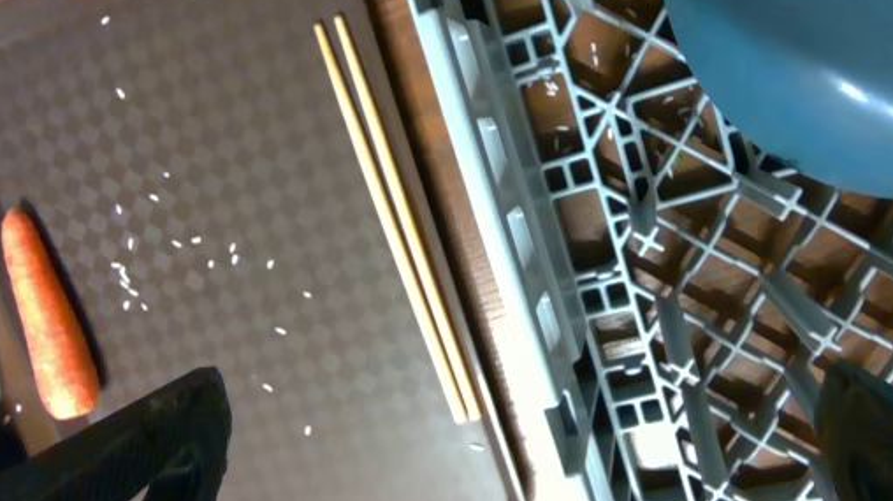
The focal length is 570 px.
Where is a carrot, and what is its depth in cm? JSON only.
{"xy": [65, 375], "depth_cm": 35.3}
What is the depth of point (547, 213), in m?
0.28
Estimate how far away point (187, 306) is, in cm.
35.7
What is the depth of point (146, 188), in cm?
34.8
